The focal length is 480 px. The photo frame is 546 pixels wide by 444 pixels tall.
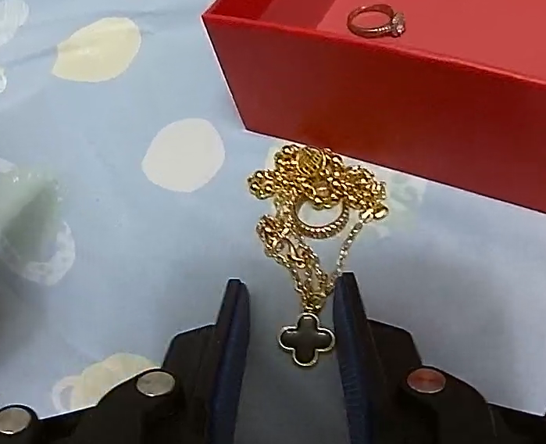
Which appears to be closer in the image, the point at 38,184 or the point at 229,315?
the point at 229,315

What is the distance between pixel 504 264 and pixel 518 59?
3.32 inches

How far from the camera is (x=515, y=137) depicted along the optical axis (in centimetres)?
10.5

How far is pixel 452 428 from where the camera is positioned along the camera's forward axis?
0.069 meters

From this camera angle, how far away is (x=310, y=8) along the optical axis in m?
0.172

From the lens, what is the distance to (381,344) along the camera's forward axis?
96mm

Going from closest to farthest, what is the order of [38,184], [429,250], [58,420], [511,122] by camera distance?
1. [58,420]
2. [511,122]
3. [429,250]
4. [38,184]

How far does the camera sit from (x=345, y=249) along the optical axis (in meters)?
0.134

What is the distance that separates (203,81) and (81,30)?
0.089 metres

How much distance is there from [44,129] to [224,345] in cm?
13.6

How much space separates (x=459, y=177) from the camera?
0.129m

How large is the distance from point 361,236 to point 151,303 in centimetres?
6.3

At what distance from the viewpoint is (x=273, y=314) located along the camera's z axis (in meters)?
0.129

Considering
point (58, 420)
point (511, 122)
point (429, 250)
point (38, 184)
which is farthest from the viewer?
point (38, 184)

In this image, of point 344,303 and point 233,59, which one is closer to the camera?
point 344,303

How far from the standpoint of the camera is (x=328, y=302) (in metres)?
0.128

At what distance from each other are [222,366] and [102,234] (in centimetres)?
7.9

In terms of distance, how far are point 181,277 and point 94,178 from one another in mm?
54

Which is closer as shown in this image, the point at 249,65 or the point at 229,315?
the point at 229,315

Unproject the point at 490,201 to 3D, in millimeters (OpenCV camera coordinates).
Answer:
(63, -5, 130)

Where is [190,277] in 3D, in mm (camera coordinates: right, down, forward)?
(-24, 16, 138)

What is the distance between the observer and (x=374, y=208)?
5.44 inches

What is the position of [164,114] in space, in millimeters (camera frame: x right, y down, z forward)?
(-41, -40, 174)
